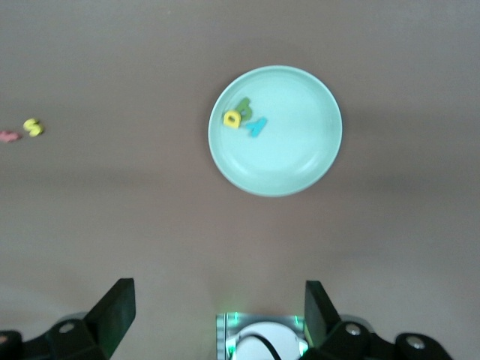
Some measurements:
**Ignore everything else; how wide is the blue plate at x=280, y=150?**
Something like 19.6 centimeters.

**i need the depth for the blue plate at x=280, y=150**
Somewhere near 46.4 centimeters.

